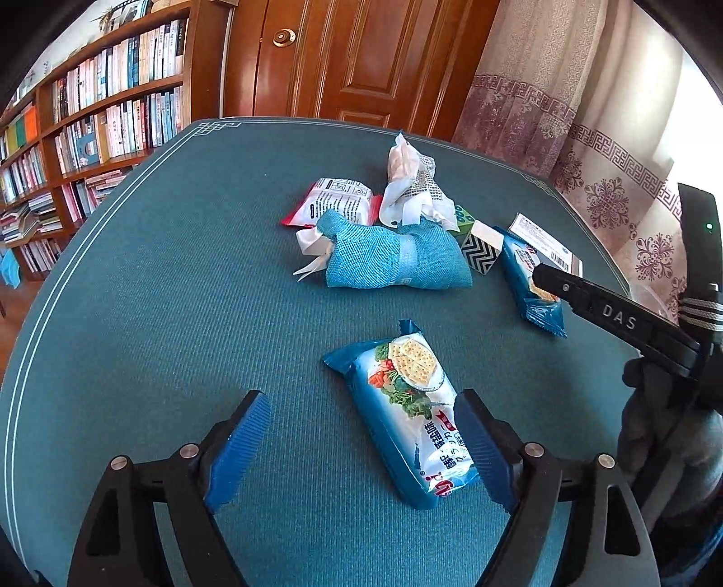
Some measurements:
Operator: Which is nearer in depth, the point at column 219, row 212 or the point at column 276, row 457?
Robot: point at column 276, row 457
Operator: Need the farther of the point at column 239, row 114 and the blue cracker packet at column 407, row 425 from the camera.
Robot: point at column 239, row 114
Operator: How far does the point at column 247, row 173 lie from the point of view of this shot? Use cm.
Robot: 25.2
